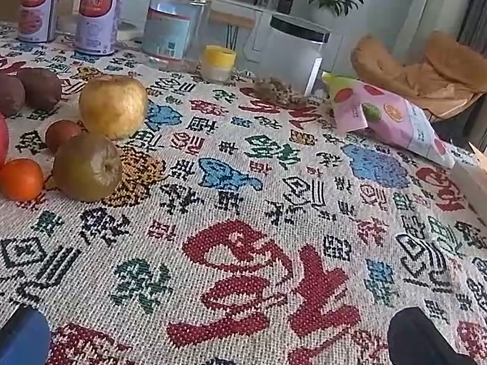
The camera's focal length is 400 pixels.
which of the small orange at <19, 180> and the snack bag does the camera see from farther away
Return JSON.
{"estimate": "snack bag"}
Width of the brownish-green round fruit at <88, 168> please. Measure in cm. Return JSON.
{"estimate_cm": 4.8}
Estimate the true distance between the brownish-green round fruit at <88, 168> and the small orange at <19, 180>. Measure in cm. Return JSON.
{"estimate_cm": 4.9}
